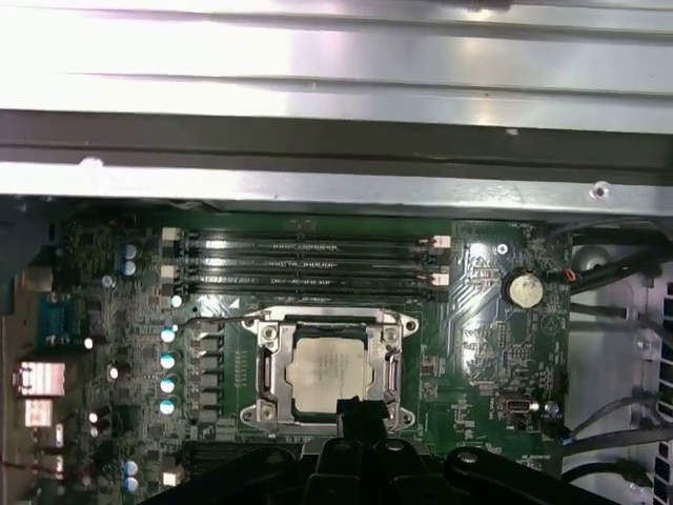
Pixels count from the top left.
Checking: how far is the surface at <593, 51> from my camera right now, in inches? ~10.6 in.
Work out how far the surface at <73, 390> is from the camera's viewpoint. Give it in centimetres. ~22.7 cm.
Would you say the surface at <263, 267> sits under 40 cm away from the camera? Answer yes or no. Yes.
